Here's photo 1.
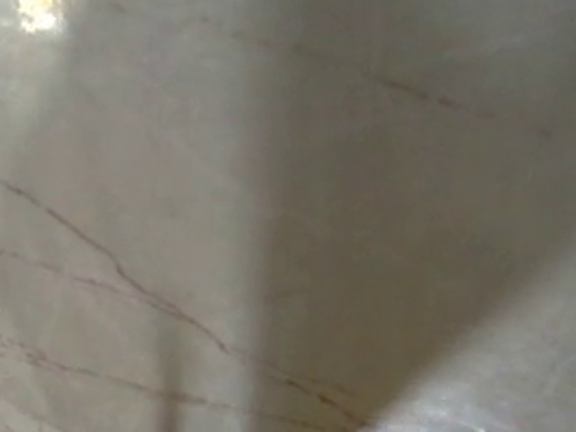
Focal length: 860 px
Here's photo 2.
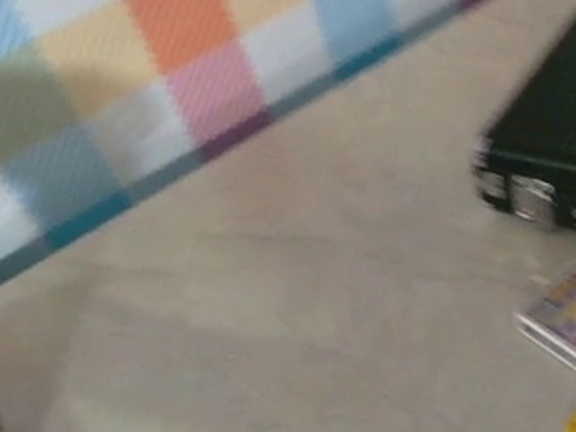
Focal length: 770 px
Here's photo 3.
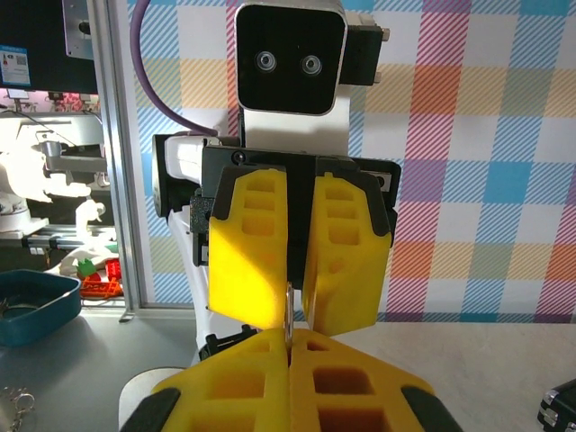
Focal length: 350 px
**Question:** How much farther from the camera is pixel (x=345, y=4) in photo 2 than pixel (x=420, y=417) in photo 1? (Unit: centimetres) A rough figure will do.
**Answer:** 74 centimetres

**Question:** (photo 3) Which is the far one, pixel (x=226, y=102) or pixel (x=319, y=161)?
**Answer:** pixel (x=226, y=102)

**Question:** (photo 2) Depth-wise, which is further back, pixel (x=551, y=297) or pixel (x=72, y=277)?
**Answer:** pixel (x=72, y=277)

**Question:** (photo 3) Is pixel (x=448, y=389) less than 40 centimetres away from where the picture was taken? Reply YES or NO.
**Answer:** NO

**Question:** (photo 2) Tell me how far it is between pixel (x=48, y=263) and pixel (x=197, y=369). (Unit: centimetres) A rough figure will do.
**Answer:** 23 centimetres

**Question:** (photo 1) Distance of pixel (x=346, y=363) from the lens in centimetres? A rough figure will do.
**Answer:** 7 centimetres

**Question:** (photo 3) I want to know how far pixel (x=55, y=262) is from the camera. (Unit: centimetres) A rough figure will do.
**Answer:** 112 centimetres

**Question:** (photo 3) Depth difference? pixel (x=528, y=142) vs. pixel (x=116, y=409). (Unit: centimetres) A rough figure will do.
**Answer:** 18 centimetres

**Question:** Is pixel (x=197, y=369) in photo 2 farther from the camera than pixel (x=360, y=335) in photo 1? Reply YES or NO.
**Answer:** YES

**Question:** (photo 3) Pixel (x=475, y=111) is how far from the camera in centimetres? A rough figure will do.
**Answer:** 67 centimetres

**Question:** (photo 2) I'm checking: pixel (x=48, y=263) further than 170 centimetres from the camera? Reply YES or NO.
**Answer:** NO

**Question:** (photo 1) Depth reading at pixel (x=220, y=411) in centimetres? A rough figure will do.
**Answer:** 8 centimetres

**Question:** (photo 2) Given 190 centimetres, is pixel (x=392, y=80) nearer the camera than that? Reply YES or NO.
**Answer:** YES

